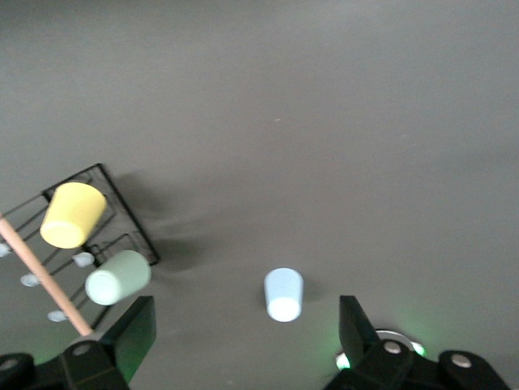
the yellow cup longest visible dimension ... 11.0 cm
the yellow cup camera distance ... 48.2 cm
